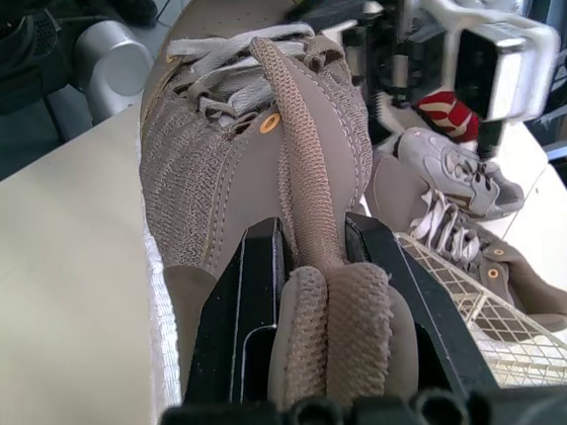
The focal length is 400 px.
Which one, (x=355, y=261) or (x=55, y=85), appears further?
(x=55, y=85)

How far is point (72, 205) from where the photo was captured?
29.2 centimetres

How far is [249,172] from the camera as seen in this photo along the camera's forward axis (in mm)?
108

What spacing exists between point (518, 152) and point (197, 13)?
57.2 centimetres

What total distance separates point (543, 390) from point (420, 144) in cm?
42.6

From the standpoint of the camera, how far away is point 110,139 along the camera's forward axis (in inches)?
12.45

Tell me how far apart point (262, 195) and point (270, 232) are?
0.018 meters

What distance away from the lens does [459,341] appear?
60 mm

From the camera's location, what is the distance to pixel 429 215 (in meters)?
0.374

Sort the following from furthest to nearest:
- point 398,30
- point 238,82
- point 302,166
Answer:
point 398,30, point 238,82, point 302,166

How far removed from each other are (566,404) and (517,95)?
0.566 ft

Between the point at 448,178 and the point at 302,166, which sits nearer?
the point at 302,166

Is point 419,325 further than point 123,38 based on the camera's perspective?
No

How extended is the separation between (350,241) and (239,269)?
0.027m

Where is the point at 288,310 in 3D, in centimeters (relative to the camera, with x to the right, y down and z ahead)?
(0.1, 1.6, 6.3)

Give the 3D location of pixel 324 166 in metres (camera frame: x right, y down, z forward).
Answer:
(0.010, -0.011, 0.096)

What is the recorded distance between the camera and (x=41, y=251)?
27.6cm

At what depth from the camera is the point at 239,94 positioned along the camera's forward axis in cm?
13.4

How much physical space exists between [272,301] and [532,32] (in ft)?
0.586

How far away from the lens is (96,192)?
11.87 inches

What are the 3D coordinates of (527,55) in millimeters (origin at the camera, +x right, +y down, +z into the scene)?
(107, -69, 170)

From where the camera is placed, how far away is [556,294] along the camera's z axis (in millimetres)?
375

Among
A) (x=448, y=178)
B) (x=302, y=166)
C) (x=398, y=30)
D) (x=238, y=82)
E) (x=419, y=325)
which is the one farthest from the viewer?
(x=448, y=178)
